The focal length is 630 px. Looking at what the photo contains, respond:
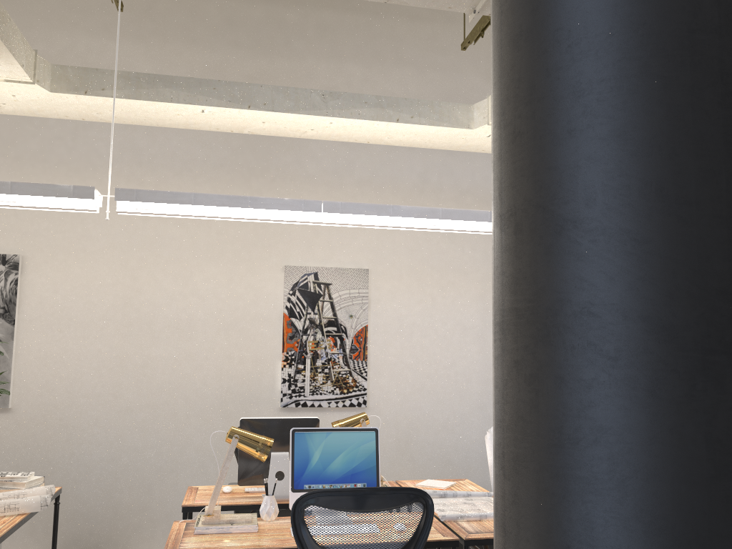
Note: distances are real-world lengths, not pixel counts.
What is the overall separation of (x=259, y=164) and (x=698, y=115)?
15.5 ft

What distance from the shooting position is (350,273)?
546cm

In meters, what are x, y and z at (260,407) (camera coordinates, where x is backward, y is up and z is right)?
(-5.25, -1.02, -0.87)

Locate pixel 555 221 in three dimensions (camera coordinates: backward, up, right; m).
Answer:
(-1.09, 0.11, 0.33)

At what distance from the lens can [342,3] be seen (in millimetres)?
5741

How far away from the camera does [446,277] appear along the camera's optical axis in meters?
5.68

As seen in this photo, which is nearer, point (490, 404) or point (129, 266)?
point (129, 266)

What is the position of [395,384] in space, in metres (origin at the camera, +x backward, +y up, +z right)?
(-5.50, -0.87, 0.26)

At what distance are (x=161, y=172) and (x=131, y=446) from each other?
7.33 ft

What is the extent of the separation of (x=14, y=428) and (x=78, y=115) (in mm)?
2483

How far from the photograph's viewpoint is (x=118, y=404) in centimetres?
503

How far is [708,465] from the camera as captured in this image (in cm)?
97

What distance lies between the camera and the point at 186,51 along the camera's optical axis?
5418 millimetres

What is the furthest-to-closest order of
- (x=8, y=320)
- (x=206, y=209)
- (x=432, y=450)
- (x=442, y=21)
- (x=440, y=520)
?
(x=442, y=21) > (x=432, y=450) > (x=8, y=320) > (x=206, y=209) > (x=440, y=520)

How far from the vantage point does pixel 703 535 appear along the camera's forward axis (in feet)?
3.14

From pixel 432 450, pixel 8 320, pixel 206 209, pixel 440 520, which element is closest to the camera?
pixel 440 520

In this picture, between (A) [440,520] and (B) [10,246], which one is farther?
(B) [10,246]

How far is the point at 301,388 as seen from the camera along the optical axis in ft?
17.3

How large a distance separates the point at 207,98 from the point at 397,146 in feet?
7.27

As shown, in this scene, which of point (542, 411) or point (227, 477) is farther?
point (227, 477)

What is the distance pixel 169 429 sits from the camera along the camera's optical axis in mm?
5089

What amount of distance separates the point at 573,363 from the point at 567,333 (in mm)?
50

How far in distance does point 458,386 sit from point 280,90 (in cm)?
299
